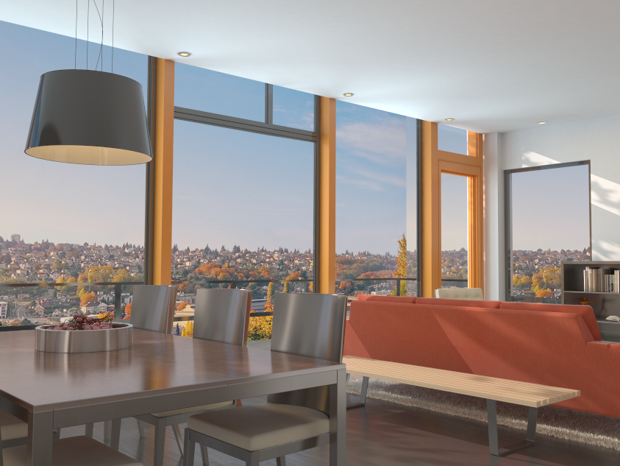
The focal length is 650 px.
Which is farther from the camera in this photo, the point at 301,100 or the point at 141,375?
the point at 301,100

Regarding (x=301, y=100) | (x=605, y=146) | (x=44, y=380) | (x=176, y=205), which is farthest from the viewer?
(x=605, y=146)

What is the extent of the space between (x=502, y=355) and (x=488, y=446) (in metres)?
0.70

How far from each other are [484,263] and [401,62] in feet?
14.8

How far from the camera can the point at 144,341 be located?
10.8 ft

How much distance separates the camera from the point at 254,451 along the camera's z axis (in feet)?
7.74

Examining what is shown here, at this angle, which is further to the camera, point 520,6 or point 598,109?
point 598,109

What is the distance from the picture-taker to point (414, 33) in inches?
226

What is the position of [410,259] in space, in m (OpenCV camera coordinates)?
(1.41, 0.37, 9.17)

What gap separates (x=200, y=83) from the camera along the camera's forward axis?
705 centimetres

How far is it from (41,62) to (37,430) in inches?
196

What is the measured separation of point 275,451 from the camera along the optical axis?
2.43m

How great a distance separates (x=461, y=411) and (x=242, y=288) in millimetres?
3257

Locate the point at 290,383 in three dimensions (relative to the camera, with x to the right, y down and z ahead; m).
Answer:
(-0.07, 0.55, 2.37)

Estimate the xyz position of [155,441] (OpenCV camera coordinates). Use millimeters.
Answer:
(-677, 914, 2888)

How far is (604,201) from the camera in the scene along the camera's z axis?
8740 millimetres

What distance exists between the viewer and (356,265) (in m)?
8.48

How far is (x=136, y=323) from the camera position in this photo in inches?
162

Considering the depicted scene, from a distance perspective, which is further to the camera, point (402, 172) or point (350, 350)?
point (402, 172)

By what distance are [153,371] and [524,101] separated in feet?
22.7

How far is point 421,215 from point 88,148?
656cm

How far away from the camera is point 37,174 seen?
593 cm

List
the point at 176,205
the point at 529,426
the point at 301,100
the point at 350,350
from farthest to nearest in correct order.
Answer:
the point at 301,100
the point at 176,205
the point at 350,350
the point at 529,426
